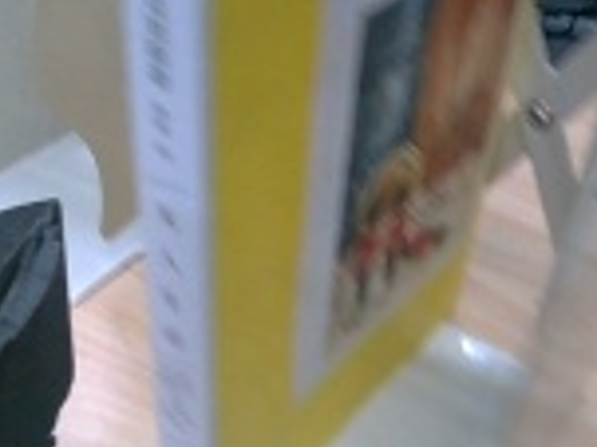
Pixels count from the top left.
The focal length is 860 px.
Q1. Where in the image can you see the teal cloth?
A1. not found

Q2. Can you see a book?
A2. yes

